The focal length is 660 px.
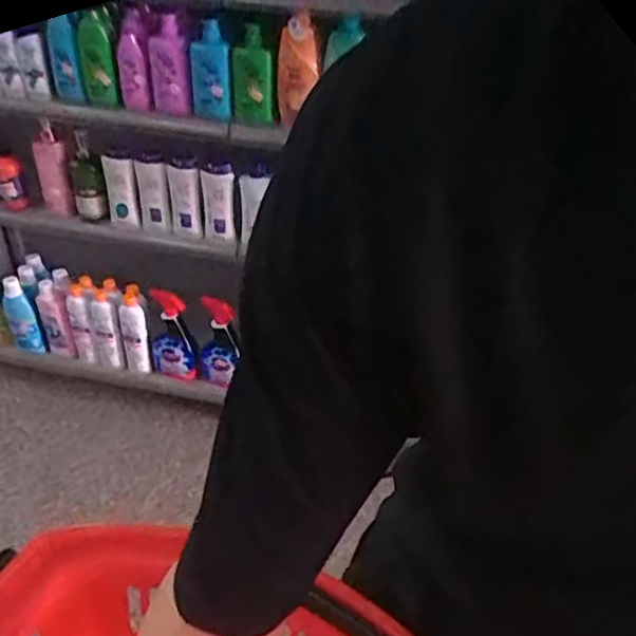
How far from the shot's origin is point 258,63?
64.14 inches

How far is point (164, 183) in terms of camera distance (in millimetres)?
1887

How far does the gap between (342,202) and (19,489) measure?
1.756 meters

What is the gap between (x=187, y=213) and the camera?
5.864ft

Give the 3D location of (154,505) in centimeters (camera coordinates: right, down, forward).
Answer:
(-42.5, 48.8, 171.5)

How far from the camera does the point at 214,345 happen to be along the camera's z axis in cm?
183.3

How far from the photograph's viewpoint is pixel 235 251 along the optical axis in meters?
1.811

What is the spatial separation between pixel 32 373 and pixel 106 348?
312mm

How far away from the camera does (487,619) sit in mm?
410

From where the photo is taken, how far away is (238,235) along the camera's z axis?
1.848 metres

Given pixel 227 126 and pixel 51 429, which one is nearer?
pixel 227 126

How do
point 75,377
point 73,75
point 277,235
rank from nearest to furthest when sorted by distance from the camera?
point 277,235 → point 75,377 → point 73,75

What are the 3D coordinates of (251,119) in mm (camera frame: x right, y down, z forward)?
(-162, -485, 1612)

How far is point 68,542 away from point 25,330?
162.6 centimetres

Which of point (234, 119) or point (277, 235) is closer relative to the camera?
point (277, 235)

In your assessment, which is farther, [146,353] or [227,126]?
[146,353]

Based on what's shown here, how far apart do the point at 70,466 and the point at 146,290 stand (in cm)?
54.1

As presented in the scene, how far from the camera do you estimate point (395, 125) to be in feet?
1.036

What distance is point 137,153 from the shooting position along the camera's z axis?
5.621ft

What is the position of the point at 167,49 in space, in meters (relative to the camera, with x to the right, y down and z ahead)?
(-0.393, -0.701, 1.717)

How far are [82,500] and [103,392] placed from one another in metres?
0.304

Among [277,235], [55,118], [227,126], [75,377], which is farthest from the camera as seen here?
[75,377]

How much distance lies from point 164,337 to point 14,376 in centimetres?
50.6
